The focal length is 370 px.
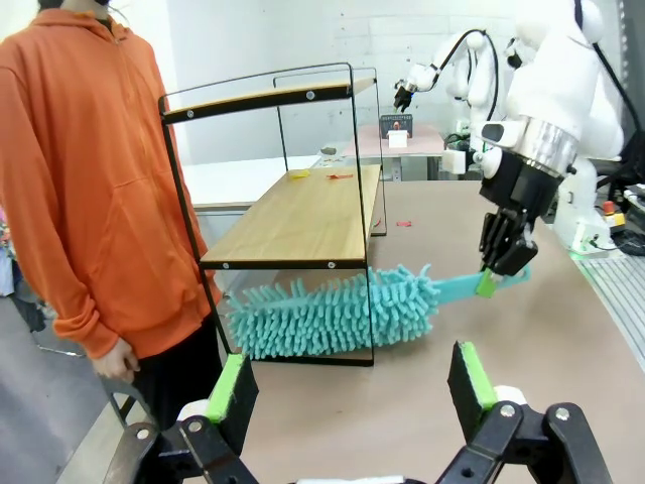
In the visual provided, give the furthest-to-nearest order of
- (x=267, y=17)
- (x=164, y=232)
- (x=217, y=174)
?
1. (x=267, y=17)
2. (x=217, y=174)
3. (x=164, y=232)

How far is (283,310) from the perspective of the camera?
471 mm

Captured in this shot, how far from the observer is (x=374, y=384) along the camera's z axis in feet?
1.41

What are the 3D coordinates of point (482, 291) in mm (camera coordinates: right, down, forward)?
(205, 56, 439)

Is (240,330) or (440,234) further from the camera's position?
(440,234)

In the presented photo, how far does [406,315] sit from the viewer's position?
43.4 cm

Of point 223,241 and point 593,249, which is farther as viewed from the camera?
point 593,249

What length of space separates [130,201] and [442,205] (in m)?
0.74

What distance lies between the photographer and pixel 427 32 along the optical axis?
300.2 cm

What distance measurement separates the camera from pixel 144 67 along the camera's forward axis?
608mm

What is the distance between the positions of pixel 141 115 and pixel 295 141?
3.20m

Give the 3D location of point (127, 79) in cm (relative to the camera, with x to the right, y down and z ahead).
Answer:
(-35.9, -31.0, 55.2)

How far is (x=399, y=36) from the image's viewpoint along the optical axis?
306.8 cm

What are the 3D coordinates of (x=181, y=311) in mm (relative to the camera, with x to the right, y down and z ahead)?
(-273, 122, 664)

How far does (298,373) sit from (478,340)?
25.4 cm

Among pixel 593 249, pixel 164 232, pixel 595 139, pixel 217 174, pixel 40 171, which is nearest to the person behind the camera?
pixel 40 171

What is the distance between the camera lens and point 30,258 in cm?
42.2

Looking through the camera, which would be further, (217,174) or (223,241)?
(217,174)

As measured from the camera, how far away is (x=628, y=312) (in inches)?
24.82

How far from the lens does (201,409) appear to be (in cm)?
10.6

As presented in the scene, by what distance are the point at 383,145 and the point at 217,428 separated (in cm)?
217.9

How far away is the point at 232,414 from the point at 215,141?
92.75 inches

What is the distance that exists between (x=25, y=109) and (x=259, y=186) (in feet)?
3.05
